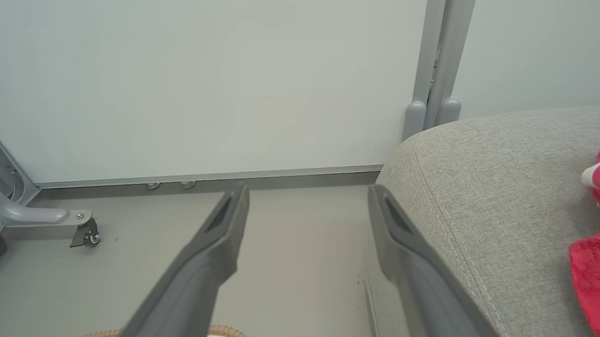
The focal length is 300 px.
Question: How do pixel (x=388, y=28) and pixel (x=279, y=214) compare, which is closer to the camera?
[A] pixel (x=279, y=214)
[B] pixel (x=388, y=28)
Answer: [B]

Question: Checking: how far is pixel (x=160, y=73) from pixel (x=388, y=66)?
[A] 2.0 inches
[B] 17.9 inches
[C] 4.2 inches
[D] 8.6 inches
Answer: [B]

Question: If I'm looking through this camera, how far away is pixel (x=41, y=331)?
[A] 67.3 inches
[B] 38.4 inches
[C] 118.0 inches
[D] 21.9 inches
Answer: [D]

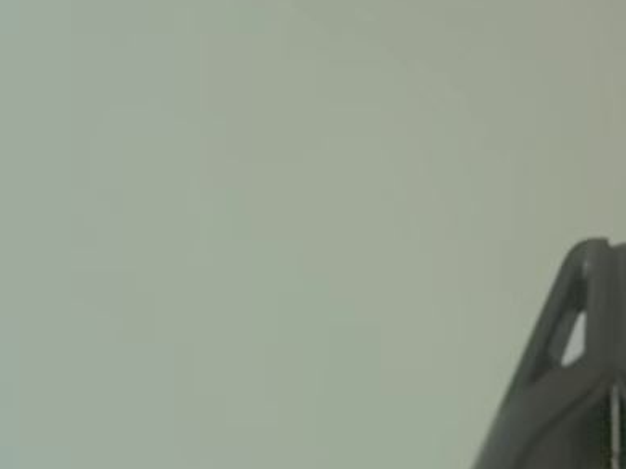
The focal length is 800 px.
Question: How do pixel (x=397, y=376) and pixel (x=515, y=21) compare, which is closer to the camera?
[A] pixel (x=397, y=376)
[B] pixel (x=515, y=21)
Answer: [B]

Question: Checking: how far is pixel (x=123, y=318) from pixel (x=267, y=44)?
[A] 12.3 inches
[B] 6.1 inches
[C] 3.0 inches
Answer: [A]

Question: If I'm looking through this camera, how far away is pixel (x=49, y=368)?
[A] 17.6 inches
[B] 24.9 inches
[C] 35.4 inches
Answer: [C]

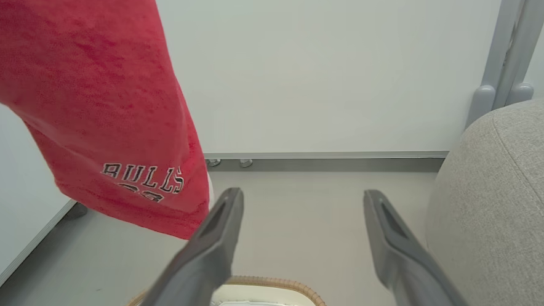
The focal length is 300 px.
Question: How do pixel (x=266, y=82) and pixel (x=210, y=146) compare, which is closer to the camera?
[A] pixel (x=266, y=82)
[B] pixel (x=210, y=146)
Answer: [A]

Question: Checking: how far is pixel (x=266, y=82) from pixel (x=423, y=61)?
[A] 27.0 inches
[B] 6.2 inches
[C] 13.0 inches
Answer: [C]

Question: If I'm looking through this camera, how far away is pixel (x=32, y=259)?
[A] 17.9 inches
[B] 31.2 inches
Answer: [B]

